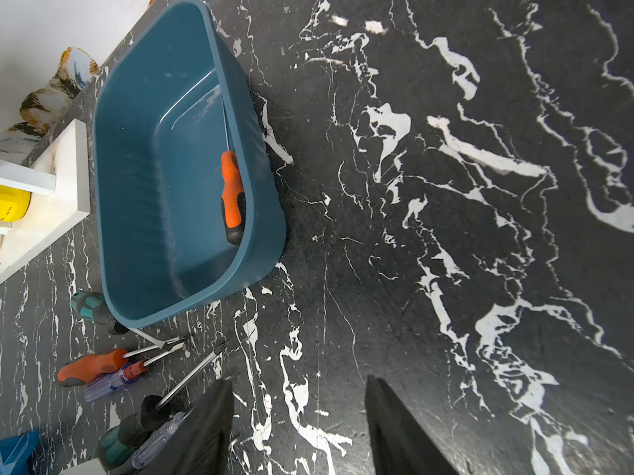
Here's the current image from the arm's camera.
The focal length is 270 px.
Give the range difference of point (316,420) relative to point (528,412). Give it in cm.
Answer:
approximately 4.4 cm
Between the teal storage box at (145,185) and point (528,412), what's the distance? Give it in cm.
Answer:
approximately 35.7 cm
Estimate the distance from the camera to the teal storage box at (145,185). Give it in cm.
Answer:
approximately 28.0 cm
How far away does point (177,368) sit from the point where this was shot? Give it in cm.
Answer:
approximately 25.6 cm
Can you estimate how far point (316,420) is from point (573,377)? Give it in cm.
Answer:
approximately 15.1 cm
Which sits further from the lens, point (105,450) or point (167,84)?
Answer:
point (167,84)
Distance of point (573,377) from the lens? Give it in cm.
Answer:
approximately 14.4 cm
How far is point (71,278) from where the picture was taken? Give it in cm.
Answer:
approximately 36.1 cm
